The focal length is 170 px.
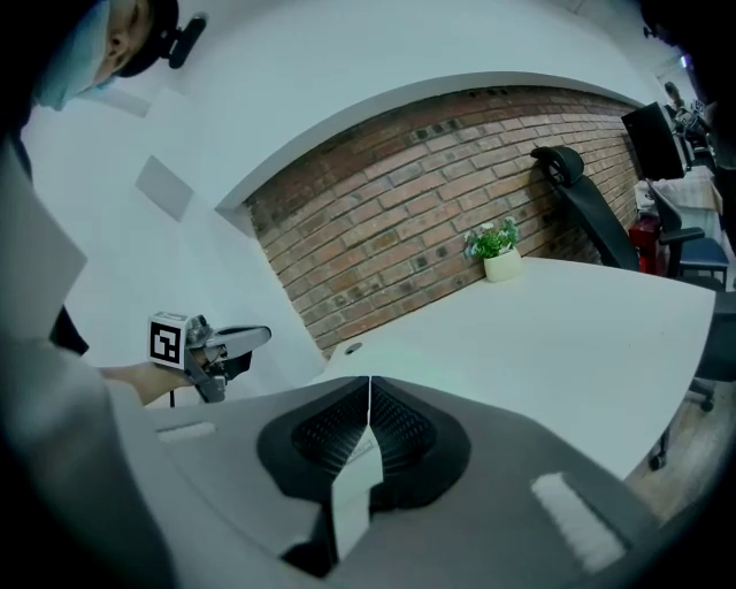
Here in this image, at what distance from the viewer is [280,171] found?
539 millimetres

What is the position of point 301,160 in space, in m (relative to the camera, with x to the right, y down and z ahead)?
(-0.257, -0.486, 0.525)

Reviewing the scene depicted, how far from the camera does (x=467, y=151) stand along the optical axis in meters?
0.466

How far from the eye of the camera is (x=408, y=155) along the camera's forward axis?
19.49 inches

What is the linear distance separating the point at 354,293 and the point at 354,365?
249 millimetres

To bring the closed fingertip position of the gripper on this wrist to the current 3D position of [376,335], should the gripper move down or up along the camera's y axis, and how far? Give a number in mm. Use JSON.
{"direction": "down", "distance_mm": 93}

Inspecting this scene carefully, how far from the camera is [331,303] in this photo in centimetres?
63.3

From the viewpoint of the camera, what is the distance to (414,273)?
0.582 meters

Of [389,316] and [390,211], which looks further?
[389,316]

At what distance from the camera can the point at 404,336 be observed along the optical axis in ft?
1.621

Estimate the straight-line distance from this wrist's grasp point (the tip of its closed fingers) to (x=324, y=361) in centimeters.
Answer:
64.8

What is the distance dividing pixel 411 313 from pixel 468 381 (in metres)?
0.366

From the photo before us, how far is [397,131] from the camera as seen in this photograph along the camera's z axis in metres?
0.475

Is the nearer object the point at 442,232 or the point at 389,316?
the point at 442,232

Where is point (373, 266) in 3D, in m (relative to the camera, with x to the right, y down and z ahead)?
(0.005, -0.090, 0.590)

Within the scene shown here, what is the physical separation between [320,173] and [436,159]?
40.6 cm

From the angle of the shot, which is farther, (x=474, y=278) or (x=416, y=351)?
(x=474, y=278)

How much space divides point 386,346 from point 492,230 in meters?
0.465

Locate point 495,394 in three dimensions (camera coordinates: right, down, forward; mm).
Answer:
(178, 147, 200)

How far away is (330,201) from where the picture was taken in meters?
0.555

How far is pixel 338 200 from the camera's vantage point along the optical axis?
552mm

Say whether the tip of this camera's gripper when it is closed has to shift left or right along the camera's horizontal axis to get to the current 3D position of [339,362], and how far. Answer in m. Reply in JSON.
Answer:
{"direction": "left", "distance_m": 0.093}

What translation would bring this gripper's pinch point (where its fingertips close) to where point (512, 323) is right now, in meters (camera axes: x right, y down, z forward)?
(0.296, 0.011, 0.192)

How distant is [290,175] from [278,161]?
9.9cm

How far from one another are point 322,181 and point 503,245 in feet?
2.060
